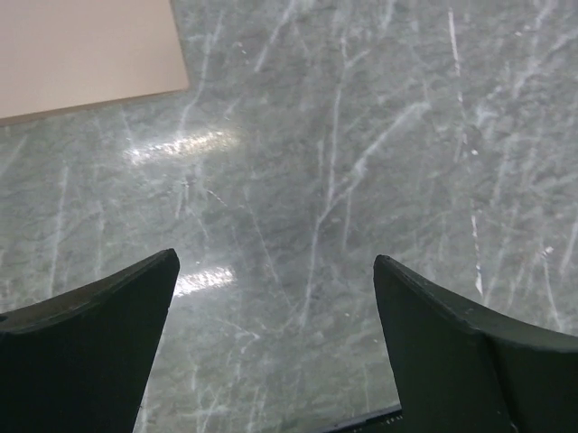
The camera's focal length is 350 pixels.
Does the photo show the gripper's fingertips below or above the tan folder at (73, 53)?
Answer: below
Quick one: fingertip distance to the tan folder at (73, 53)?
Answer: 27.4 cm
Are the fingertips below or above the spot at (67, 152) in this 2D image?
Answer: below
